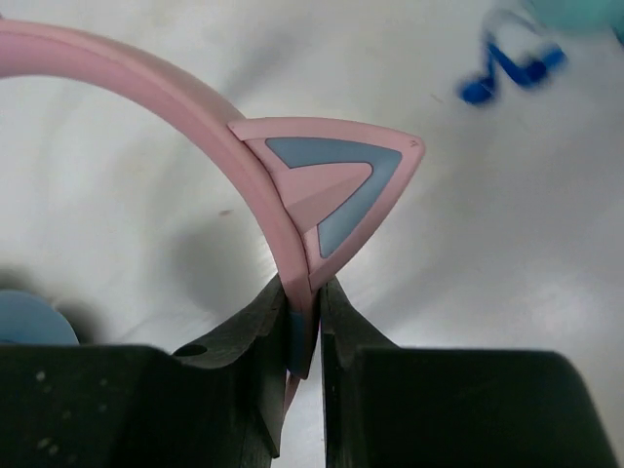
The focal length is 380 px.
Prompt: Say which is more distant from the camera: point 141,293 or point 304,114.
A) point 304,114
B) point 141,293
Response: B) point 141,293

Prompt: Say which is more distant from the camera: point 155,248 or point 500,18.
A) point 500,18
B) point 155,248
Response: B) point 155,248

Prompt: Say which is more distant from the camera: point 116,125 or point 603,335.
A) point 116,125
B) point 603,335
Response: A) point 116,125

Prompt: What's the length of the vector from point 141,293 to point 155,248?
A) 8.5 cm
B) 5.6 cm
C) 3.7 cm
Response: C) 3.7 cm

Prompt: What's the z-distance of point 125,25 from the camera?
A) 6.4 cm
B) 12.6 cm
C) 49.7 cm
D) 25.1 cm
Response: D) 25.1 cm

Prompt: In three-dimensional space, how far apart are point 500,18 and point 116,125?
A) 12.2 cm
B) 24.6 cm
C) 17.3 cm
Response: B) 24.6 cm

